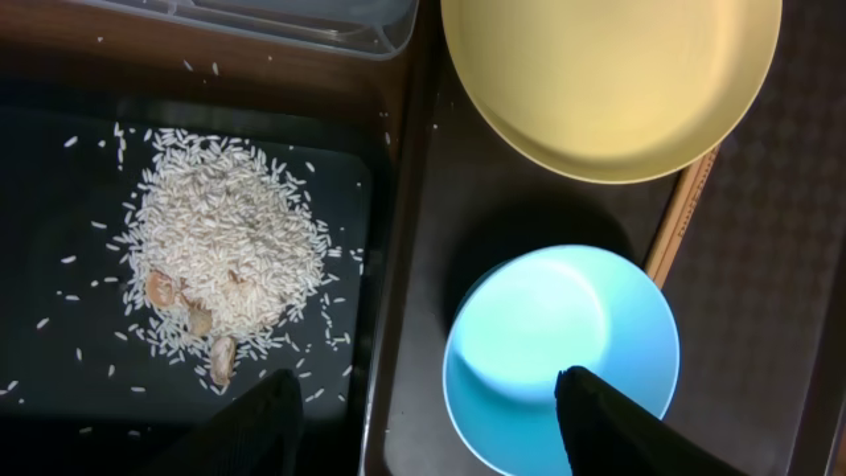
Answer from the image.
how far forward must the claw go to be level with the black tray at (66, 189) 13 centimeters in the pointing direction.
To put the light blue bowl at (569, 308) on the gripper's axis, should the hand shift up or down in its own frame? Go down.
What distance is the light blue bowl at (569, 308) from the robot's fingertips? 18 centimeters, roughly.
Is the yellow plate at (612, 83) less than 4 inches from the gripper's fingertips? No.
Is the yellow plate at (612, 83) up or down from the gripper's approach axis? It's up in the gripper's frame.
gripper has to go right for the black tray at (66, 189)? No.
